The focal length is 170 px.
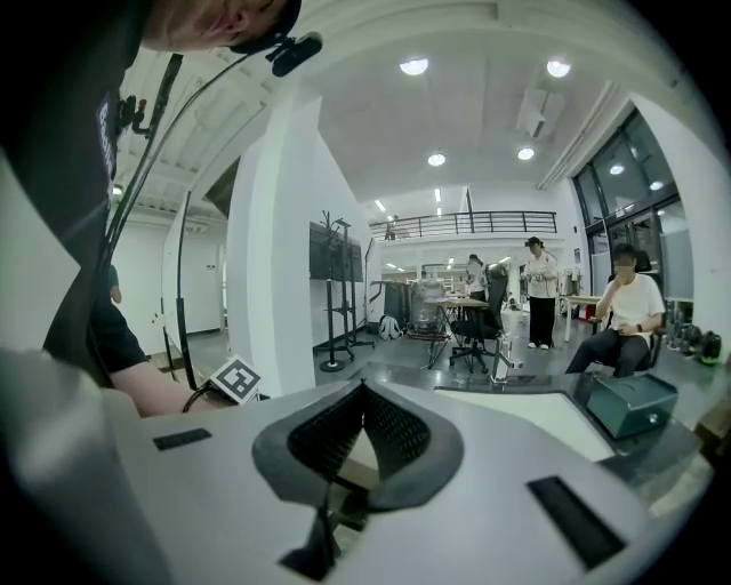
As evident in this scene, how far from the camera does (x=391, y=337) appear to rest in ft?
9.756

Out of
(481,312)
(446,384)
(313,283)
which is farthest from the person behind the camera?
(313,283)

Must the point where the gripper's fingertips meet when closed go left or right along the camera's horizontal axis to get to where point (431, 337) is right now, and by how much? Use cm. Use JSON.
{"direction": "right", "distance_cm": 112.3}

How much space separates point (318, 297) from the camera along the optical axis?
224.8cm

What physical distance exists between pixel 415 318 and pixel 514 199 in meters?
6.359

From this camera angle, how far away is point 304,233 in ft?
2.763

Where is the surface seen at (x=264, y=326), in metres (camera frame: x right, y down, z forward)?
(-0.460, 0.151, 0.706)

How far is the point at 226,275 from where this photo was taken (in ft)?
4.201

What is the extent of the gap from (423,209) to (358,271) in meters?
6.700

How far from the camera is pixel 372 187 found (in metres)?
6.451

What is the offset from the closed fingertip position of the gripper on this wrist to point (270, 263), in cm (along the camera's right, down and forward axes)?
(-40.1, -17.8, 56.3)

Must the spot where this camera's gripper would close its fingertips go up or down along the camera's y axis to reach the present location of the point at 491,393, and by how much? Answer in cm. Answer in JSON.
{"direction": "down", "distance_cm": 25.9}

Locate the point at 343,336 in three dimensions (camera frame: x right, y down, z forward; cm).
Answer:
(-37.6, 71.1, 273.2)

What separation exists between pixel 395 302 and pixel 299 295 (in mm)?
2596

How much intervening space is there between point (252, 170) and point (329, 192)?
1365 mm

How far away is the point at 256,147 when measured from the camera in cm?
114.0

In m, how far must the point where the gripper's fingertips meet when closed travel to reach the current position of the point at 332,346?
1.887

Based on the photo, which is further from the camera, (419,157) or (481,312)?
(419,157)

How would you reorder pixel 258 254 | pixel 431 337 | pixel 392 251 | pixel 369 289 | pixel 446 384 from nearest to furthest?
pixel 446 384
pixel 258 254
pixel 431 337
pixel 369 289
pixel 392 251

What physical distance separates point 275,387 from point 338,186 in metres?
2.942

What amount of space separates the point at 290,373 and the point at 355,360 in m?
1.406

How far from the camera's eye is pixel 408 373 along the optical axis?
61.2cm

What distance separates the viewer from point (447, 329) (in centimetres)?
300.0

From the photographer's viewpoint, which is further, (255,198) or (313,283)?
(313,283)

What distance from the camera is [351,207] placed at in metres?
3.000

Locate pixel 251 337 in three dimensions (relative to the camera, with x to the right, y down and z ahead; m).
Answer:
(-0.569, 0.223, 0.751)

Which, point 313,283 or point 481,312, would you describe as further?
point 313,283
